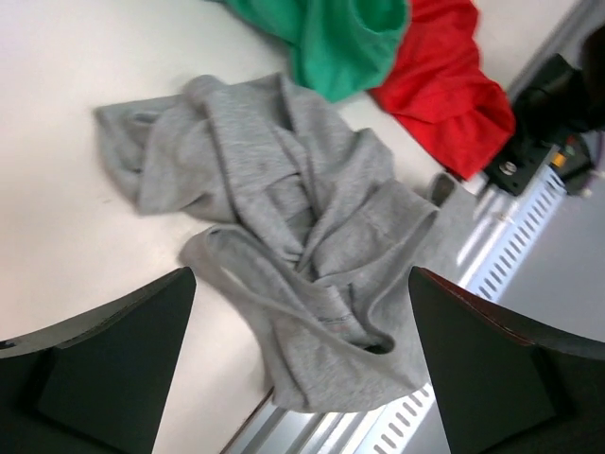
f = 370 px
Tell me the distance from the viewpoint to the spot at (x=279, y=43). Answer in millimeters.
Around 356mm
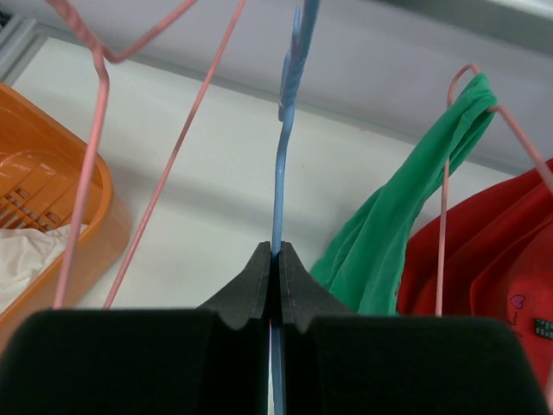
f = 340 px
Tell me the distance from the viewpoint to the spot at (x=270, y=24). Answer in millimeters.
Around 526mm
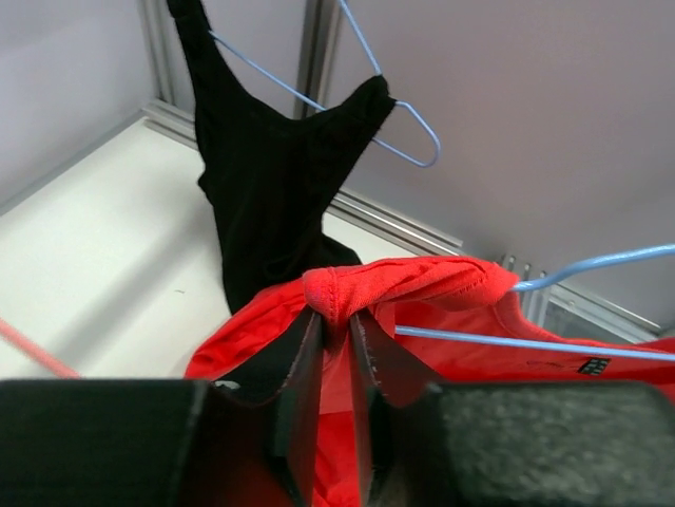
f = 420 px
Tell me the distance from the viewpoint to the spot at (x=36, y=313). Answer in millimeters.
Around 534mm
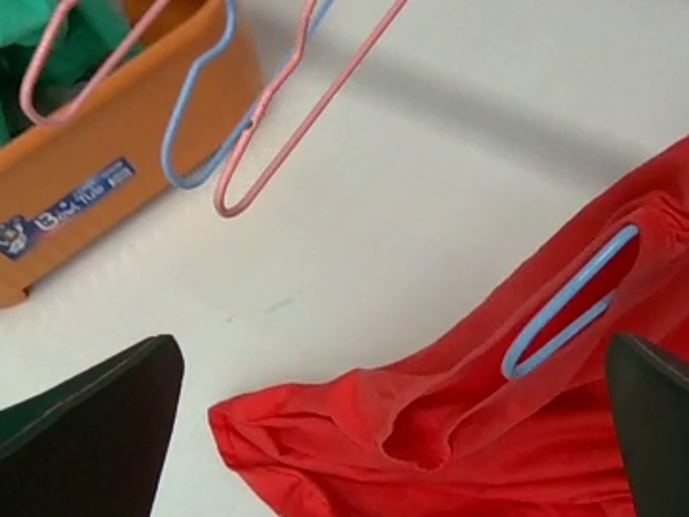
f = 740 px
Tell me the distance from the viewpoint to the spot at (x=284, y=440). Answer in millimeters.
Around 540mm
